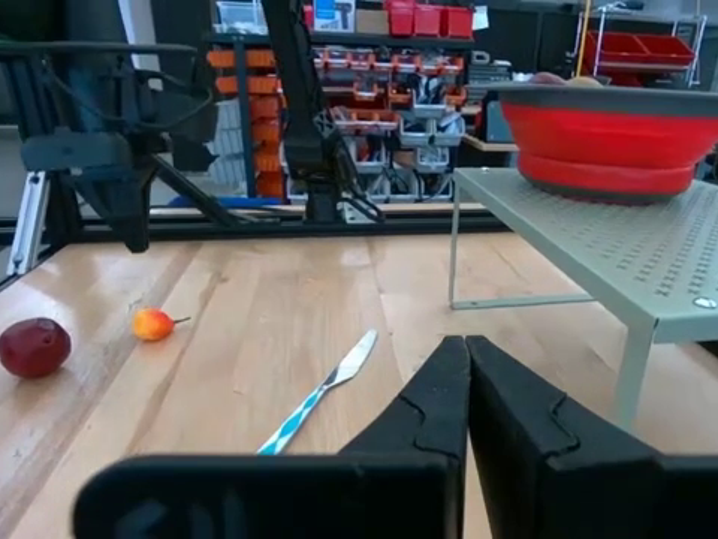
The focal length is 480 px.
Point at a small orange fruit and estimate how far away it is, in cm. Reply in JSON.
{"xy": [154, 324], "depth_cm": 44.5}
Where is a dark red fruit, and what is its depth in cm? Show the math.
Position in the image: (35, 339)
Edge pixels: (29, 319), (40, 376)
Size in pixels = sqrt((40 - 29)**2 + (376 - 319)**2) = 58 px
True size ~ 4.7 cm
Distance from the camera = focal length * true size / size in pixels = 480 * 4.7 / 58 = 38.9 cm
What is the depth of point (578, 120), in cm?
32.7
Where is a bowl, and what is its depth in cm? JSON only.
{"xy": [614, 142], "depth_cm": 33.0}
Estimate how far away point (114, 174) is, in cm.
36.7
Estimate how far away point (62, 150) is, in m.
0.306
